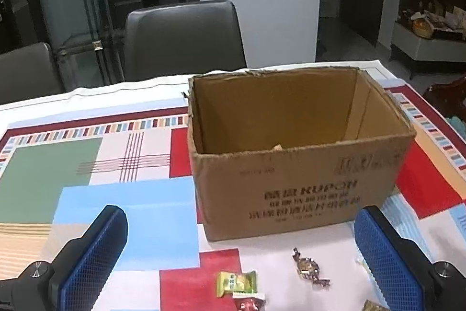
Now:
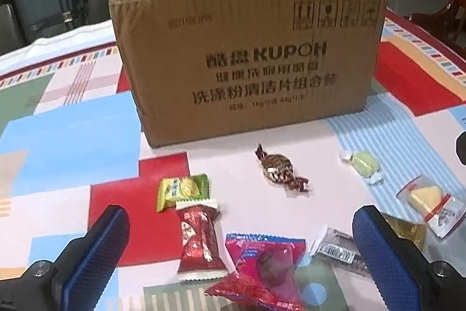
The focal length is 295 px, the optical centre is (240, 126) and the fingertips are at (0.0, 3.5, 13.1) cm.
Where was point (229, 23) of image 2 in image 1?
[286, 173]
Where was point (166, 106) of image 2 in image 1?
[227, 218]
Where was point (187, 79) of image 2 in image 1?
[247, 204]
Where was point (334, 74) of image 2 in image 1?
[359, 197]
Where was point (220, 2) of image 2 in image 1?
[282, 161]
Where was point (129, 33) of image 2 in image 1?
[206, 177]
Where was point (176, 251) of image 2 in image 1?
out of view
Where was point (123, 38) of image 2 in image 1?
[200, 178]
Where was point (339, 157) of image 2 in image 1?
[354, 260]
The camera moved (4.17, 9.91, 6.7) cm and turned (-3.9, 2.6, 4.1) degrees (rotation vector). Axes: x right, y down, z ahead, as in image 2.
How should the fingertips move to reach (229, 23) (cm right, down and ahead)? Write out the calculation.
Match in image 1: (286, 173)
Lens distortion: small
Corrected for the turn = (286, 173) rotated by (3.9, -2.6, -4.1) degrees = (275, 150)
Disparity in y = 150 - 23 = 127 px
Pixels from centre = 150 - 126 = 24 px
Depth = (focal length · move down - pixels from centre · move ahead) / disparity = (295 · 9.91 - 24 · 6.7) / 127 = (2923.45 - 160.8) / 127 = 2762.65 / 127 = 21.8 cm
Right of the camera ≈ -0.9 cm
Down from the camera ≈ -7.9 cm
Offset = (right, down, depth) - fingertips = (-0.9, -7.9, 21.8) - (0.0, 3.5, 13.1) = (-0.9, -11.4, 8.7) cm
Between the fingers? no
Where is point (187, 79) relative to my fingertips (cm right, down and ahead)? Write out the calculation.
Match in image 1: (247, 204)
Lens distortion: small
Corrected for the turn = (247, 204) rotated by (3.9, -2.6, -4.1) degrees = (238, 183)
Disparity in y = 183 - 79 = 104 px
Pixels from centre = 183 - 126 = 57 px
Depth = (focal length · move down - pixels from centre · move ahead) / disparity = (295 · 9.91 - 57 · 6.7) / 104 = (2923.45 - 381.9) / 104 = 2541.55 / 104 = 24.4 cm
Right of the camera ≈ -4.5 cm
Down from the camera ≈ -4.0 cm
Offset = (right, down, depth) - fingertips = (-4.5, -4.0, 24.4) - (0.0, 3.5, 13.1) = (-4.5, -7.5, 11.3) cm
Between the fingers? no
